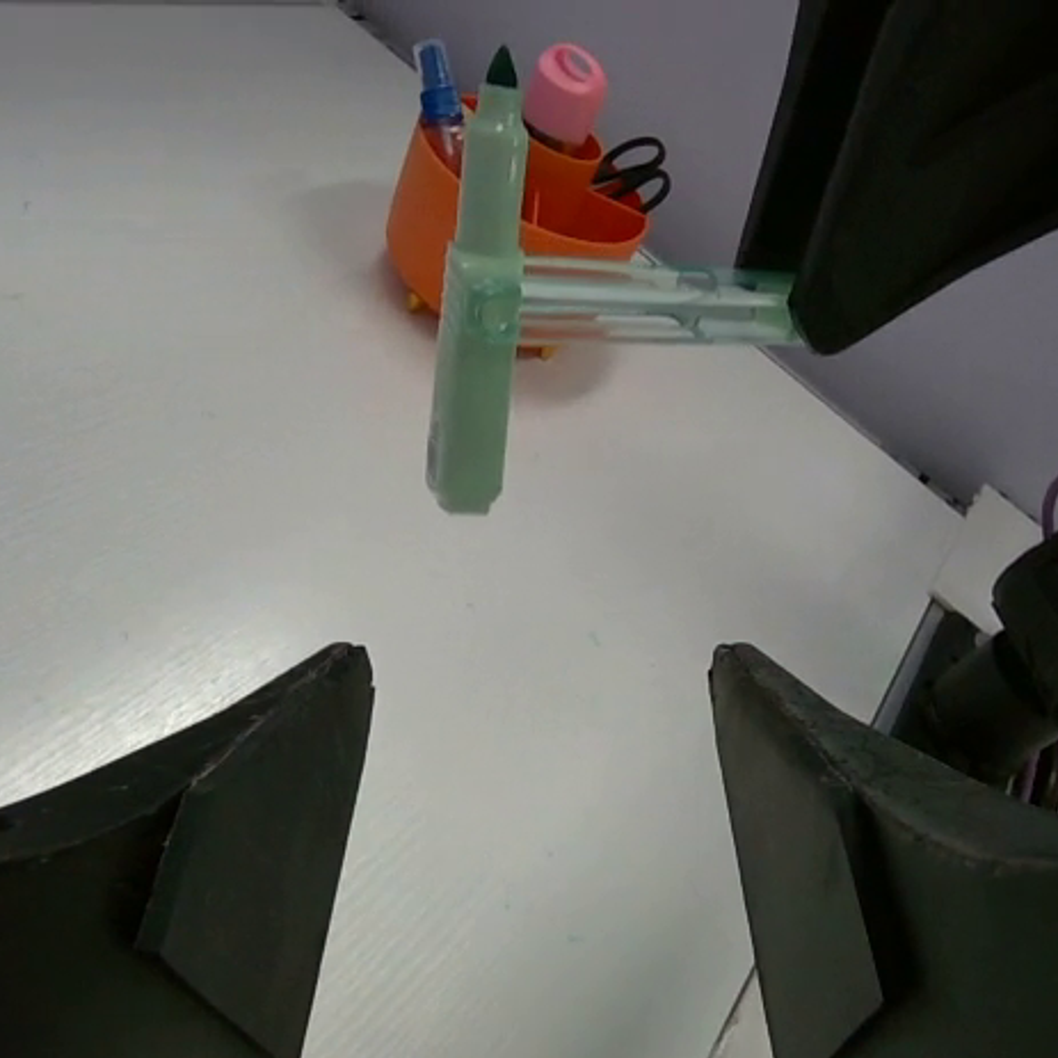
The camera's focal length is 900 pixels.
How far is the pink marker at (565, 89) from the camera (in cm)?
46.3
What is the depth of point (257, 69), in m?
0.65
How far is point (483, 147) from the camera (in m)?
0.14
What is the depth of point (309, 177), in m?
0.59
